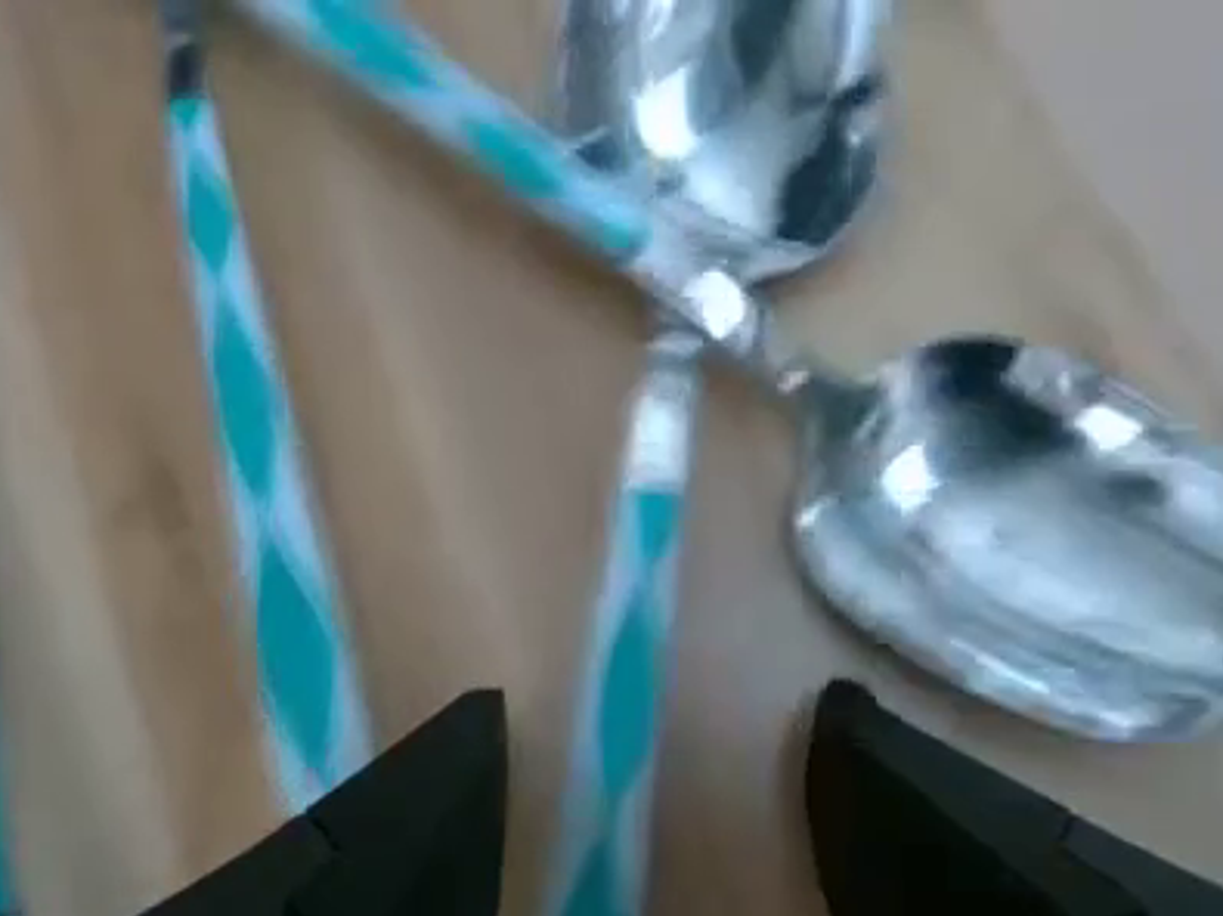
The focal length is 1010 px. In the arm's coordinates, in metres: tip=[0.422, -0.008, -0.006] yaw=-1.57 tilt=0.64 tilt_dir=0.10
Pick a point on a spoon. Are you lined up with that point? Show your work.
Spoon: at (1038, 540)
Spot straight below the gripper: (669, 727)
Gap right in the image ≈ 0.037 m
Gap up in the image ≈ 0.017 m
Image right, in the arm's axes = (cos(yaw), sin(yaw)) = (cos(-1.57), sin(-1.57)) = (0.001, -1.000)
Image up, in the arm's axes = (-sin(yaw), cos(yaw)) = (1.000, 0.001)
Move = gap right × image right + gap up × image up = 0.037 × (0.001, -1.000) + 0.017 × (1.000, 0.001) = (0.017, -0.037) m
Goal = tip + move = (0.422, -0.008) + (0.017, -0.037) = (0.439, -0.045) m
Distance to move = √(0.017² + (-0.037)²) = 0.041 m
Lined up (within 0.02 m)? 0.041 ≥ 0.02, so no
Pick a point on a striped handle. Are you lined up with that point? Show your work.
Striped handle: at (311, 685)
Spot straight below the gripper: (669, 727)
Gap right in the image ≈ -0.036 m
Gap up in the image ≈ 0.003 m
Image right, in the arm's axes = (cos(yaw), sin(yaw)) = (cos(-1.57), sin(-1.57)) = (0.001, -1.000)
Image up, in the arm's axes = (-sin(yaw), cos(yaw)) = (1.000, 0.001)
Move = gap right × image right + gap up × image up = -0.036 × (0.001, -1.000) + 0.003 × (1.000, 0.001) = (0.003, 0.036) m
Goal = tip + move = (0.422, -0.008) + (0.003, 0.036) = (0.425, 0.028) m
Distance to move = √(0.003² + 0.036²) = 0.036 m
Lined up (within 0.02 m)? 0.036 ≥ 0.02, so no
